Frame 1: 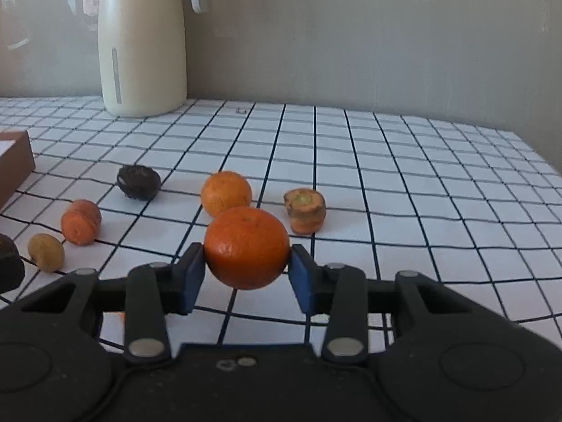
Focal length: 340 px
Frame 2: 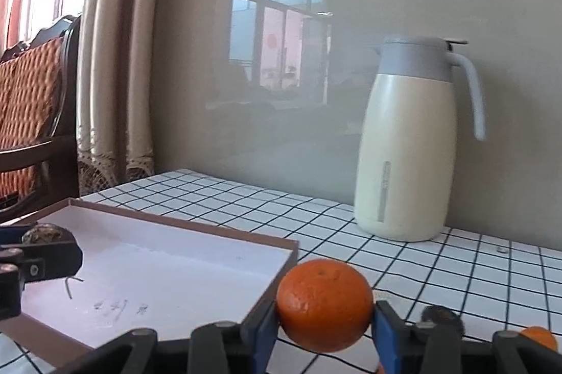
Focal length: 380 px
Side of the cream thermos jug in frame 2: right.
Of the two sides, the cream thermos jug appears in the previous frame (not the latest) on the left.
